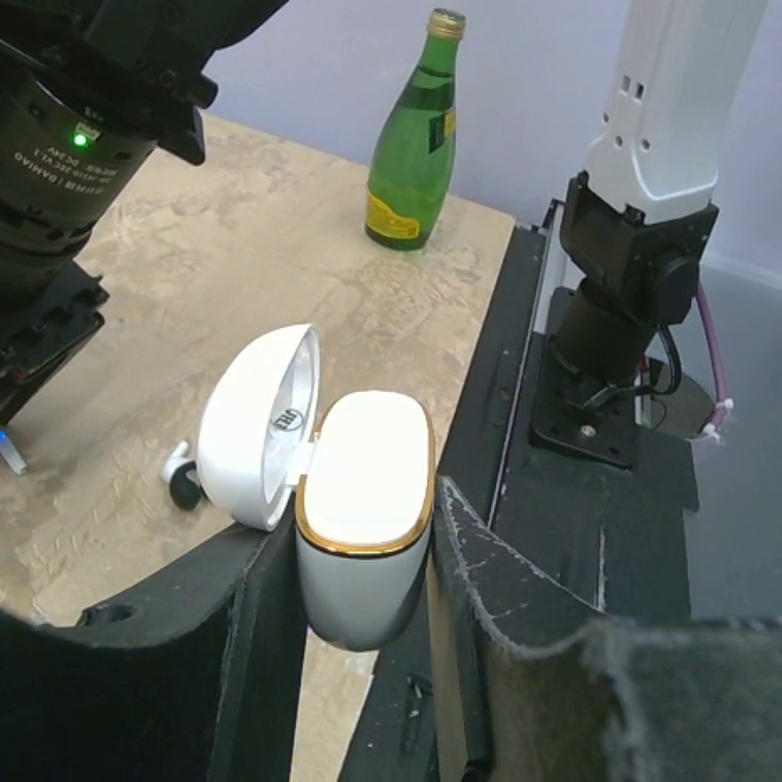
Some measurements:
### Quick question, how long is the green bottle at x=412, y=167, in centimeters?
~18.6 centimeters

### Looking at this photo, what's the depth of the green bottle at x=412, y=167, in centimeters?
~52.6 centimeters

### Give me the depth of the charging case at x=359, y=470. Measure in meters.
~0.114 meters

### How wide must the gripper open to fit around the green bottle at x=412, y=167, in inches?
~2.1 inches

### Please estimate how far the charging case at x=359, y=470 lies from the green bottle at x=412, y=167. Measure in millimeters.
~454 millimeters

